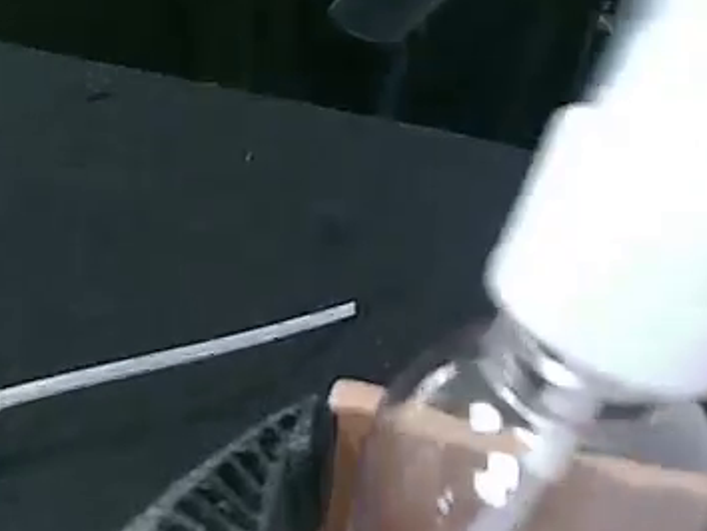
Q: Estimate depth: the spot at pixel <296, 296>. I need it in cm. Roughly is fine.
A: 24 cm
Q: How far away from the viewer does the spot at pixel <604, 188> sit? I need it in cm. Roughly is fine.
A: 10 cm
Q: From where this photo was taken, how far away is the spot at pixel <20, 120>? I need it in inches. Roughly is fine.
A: 12 in
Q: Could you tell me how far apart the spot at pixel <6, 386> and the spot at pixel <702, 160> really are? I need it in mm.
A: 175 mm
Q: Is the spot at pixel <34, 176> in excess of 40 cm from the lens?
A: No
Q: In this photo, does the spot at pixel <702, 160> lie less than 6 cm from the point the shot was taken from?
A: No
